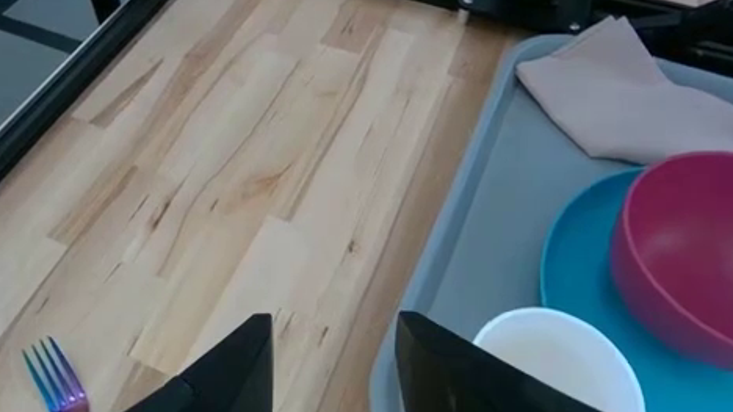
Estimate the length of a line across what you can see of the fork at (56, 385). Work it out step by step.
True span ≈ 2.6 cm
Edge pixels: (41, 394), (77, 375)
Apparent span = √((77 - 41)² + (394 - 375)²) = 41 px
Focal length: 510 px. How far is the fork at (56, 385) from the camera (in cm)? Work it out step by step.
Distance from the camera = focal length · true span / apparent span = 510 · 2.6 / 41 = 32.3 cm
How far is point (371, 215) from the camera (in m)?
0.414
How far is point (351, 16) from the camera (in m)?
0.545
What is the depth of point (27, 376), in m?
0.348
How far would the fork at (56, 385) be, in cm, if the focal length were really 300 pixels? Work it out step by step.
Distance from the camera = focal length · true span / apparent span = 300 · 2.6 / 41 = 19.0 cm
